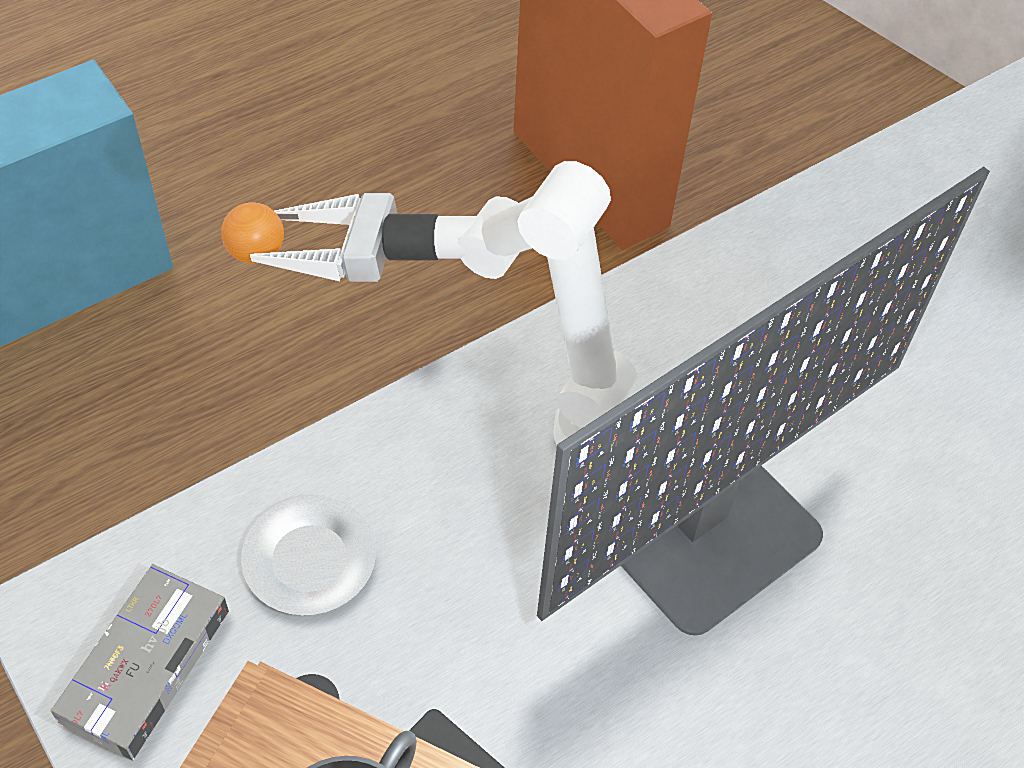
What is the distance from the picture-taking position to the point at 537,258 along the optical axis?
2.85m

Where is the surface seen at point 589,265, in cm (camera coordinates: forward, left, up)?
(140.5, -8.0, 12.2)

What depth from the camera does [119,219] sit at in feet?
8.56

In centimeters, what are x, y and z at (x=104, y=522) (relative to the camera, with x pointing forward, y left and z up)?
(246.3, 73.3, -24.9)

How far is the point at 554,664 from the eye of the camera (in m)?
1.49

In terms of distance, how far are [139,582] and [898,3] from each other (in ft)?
7.92

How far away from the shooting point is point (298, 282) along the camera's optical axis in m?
2.79

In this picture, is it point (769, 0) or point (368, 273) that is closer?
point (368, 273)

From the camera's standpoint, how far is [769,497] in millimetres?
1612

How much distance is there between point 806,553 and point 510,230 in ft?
1.65

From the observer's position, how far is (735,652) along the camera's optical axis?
150.9 centimetres

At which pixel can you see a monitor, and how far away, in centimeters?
[736,430], 136.5 centimeters

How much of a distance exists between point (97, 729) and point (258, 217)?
0.63m

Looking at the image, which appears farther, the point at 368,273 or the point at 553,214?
the point at 368,273

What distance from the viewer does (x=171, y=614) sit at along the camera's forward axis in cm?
147.0

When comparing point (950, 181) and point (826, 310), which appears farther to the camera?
point (950, 181)

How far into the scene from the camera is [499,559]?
1.56 m

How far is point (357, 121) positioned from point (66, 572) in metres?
1.73
